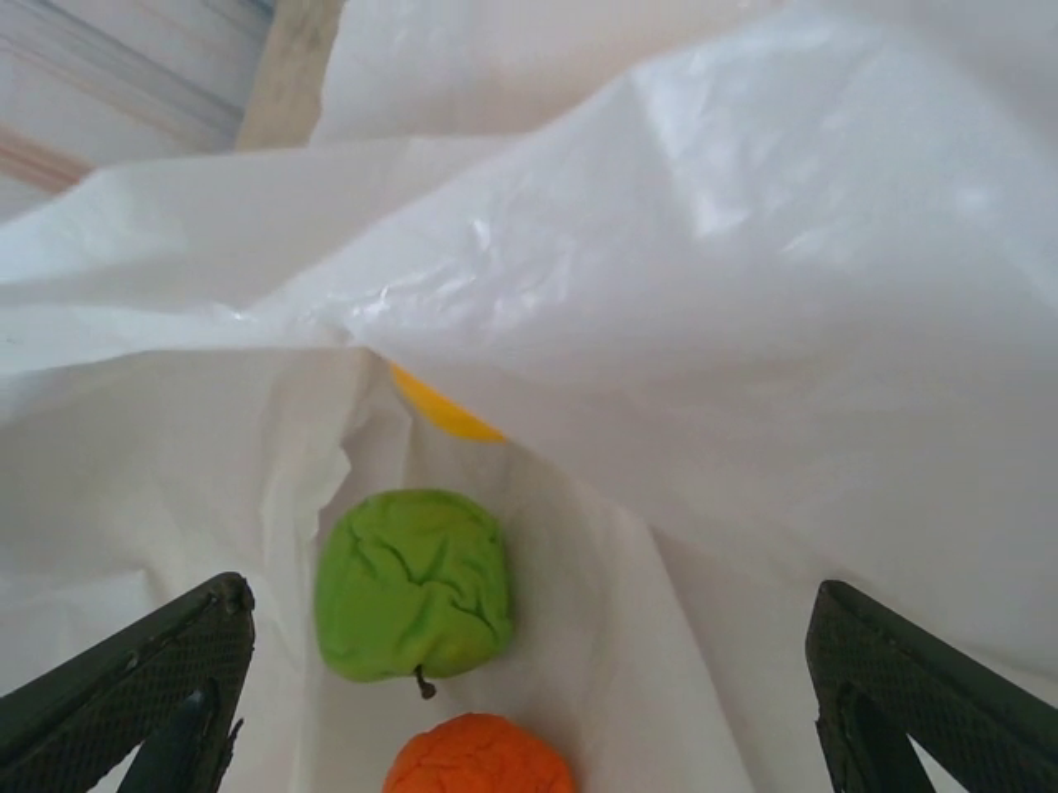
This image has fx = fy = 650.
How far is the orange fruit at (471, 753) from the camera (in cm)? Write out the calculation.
Real size ≈ 5.1 cm
Opposite edges: (399, 753), (557, 753)
Apparent size = 557 − 399 = 158 px
Distance from the camera = focal length × real size / apparent size = 650 × 5.1 / 158 = 21.0 cm
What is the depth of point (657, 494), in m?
0.21
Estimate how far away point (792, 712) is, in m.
0.18
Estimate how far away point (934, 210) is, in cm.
17.1
